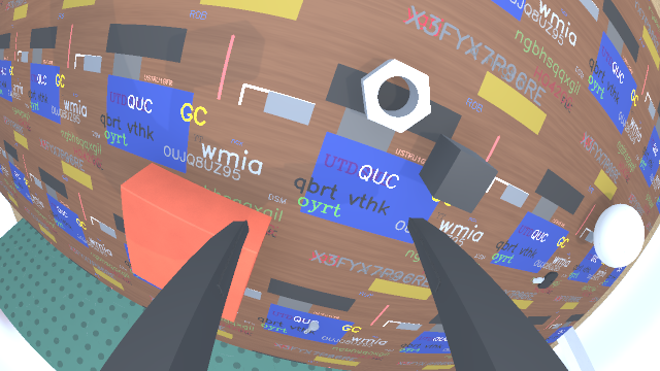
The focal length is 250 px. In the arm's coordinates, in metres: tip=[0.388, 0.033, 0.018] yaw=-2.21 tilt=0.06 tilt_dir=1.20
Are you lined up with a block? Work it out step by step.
Block: pixel (457, 174)
Where the gripper would land: (331, 187)
Offset right in the image ~ 0.066 m
Offset up in the image ~ 0.023 m
Image right, in the arm's axes = (cos(yaw), sin(yaw)) = (cos(-2.21), sin(-2.21)) = (-0.597, -0.803)
Image up, in the arm's axes = (-sin(yaw), cos(yaw)) = (0.803, -0.597)
Move = offset right * image right + offset up * image up = 0.066 * (-0.597, -0.803) + 0.023 * (0.803, -0.597) = (-0.021, -0.067) m
New position = tip + move = (0.388, 0.033) + (-0.021, -0.067) = (0.367, -0.034) m
Distance to move = sqrt((-0.021)**2 + (-0.067)**2) = 0.070 m
Lined up (within 0.02 m)? 0.070 >= 0.02, so no
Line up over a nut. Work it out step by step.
Nut: pixel (414, 103)
Where the gripper would land: (331, 187)
Offset right in the image ~ 0.043 m
Offset up in the image ~ 0.054 m
Image right, in the arm's axes = (cos(yaw), sin(yaw)) = (cos(-2.21), sin(-2.21)) = (-0.597, -0.803)
Image up, in the arm's axes = (-sin(yaw), cos(yaw)) = (0.803, -0.597)
Move = offset right * image right + offset up * image up = 0.043 * (-0.597, -0.803) + 0.054 * (0.803, -0.597) = (0.018, -0.067) m
New position = tip + move = (0.388, 0.033) + (0.018, -0.067) = (0.406, -0.034) m
Distance to move = sqrt(0.018**2 + (-0.067)**2) = 0.069 m
Lined up already (within 0.02 m)? 0.069 >= 0.02, so no
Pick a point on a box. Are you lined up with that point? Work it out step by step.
Box: pixel (183, 227)
Where the gripper would land: (331, 187)
Offset right in the image ~ -0.086 m
Offset up in the image ~ -0.008 m
Image right, in the arm's axes = (cos(yaw), sin(yaw)) = (cos(-2.21), sin(-2.21)) = (-0.597, -0.803)
Image up, in the arm's axes = (-sin(yaw), cos(yaw)) = (0.803, -0.597)
Move = offset right * image right + offset up * image up = -0.086 * (-0.597, -0.803) + (-0.008) * (0.803, -0.597) = (0.045, 0.074) m
New position = tip + move = (0.388, 0.033) + (0.045, 0.074) = (0.433, 0.107) m
Distance to move = sqrt(0.045**2 + 0.074**2) = 0.087 m
Lined up (within 0.02 m)? 0.087 >= 0.02, so no
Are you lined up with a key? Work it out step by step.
Key: pixel (546, 280)
Where the gripper would land: (331, 187)
Offset right in the image ~ 0.244 m
Offset up in the image ~ -0.117 m
Image right, in the arm's axes = (cos(yaw), sin(yaw)) = (cos(-2.21), sin(-2.21)) = (-0.597, -0.803)
Image up, in the arm's axes = (-sin(yaw), cos(yaw)) = (0.803, -0.597)
Move = offset right * image right + offset up * image up = 0.244 * (-0.597, -0.803) + (-0.117) * (0.803, -0.597) = (-0.240, -0.126) m
New position = tip + move = (0.388, 0.033) + (-0.240, -0.126) = (0.148, -0.093) m
Distance to move = sqrt((-0.240)**2 + (-0.126)**2) = 0.271 m
Lined up (within 0.02 m)? 0.271 >= 0.02, so no
